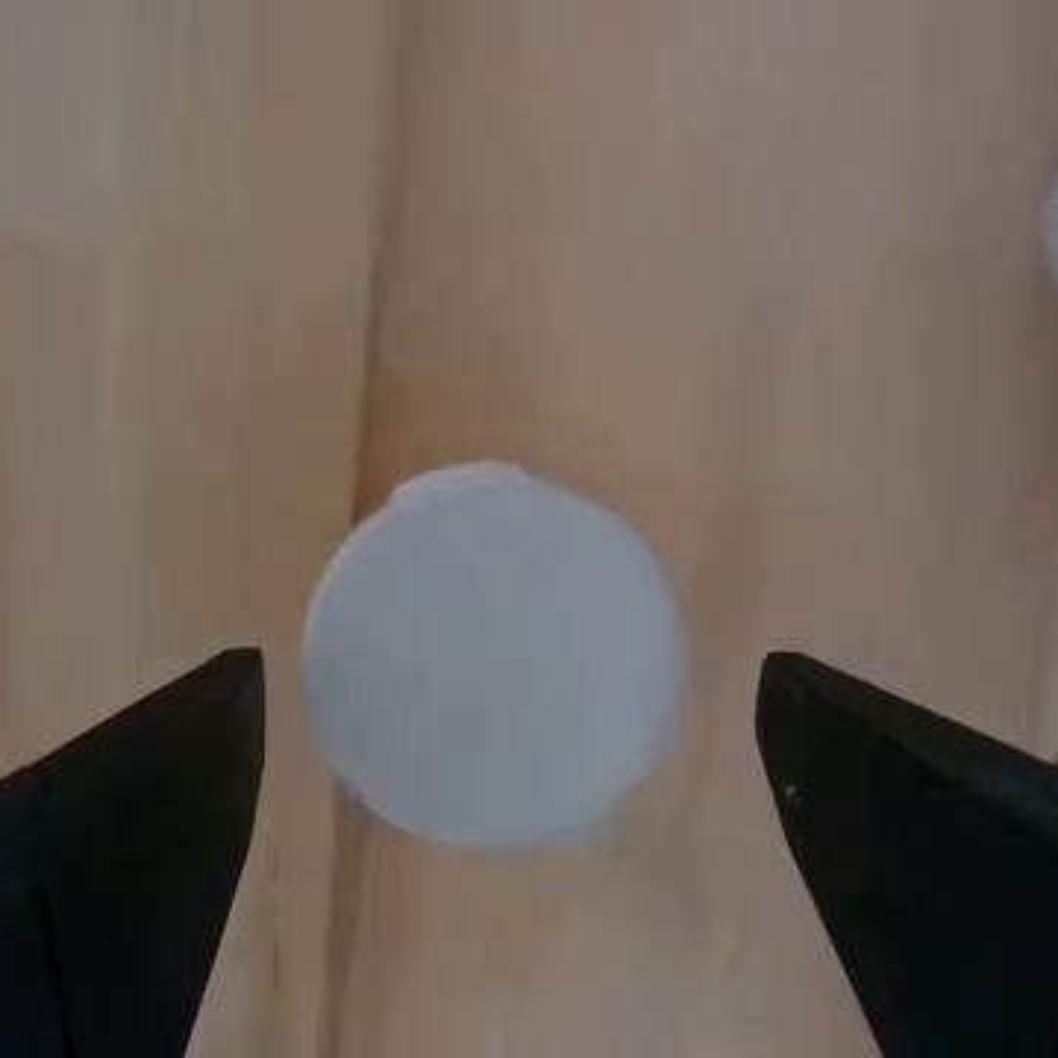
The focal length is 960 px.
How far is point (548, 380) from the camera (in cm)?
17.4
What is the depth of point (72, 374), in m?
0.17
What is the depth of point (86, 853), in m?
0.06
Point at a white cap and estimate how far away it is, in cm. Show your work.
Location: (492, 665)
Edges: (493, 465), (493, 844)
Span in pixels = 844 - 465 = 379 px
Real span: about 4.4 cm
Distance from the camera = focal length * real span / span in pixels = 960 * 4.4 / 379 = 11.1 cm
